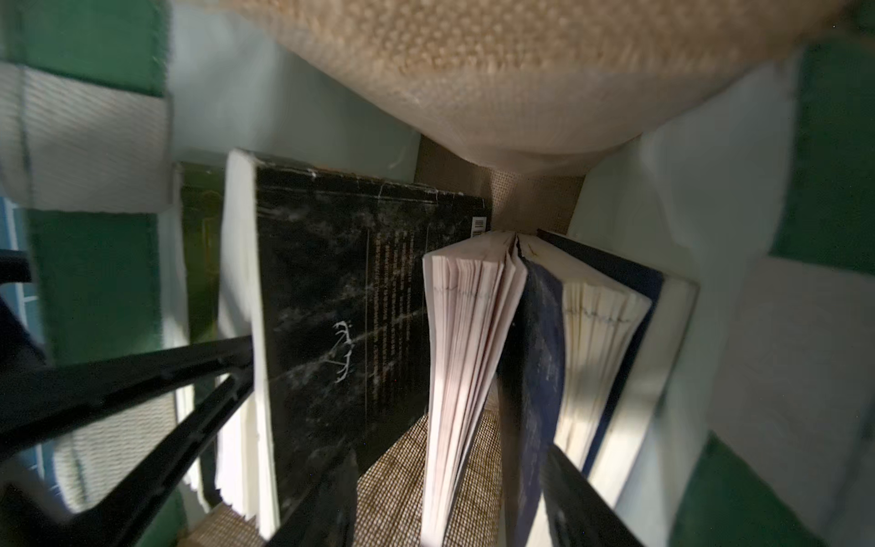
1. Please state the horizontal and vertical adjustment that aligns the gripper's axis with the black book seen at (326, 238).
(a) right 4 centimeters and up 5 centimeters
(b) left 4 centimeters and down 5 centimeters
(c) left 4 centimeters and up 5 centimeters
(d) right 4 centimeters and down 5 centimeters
(c) left 4 centimeters and up 5 centimeters
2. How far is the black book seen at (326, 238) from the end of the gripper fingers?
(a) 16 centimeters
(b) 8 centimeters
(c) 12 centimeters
(b) 8 centimeters
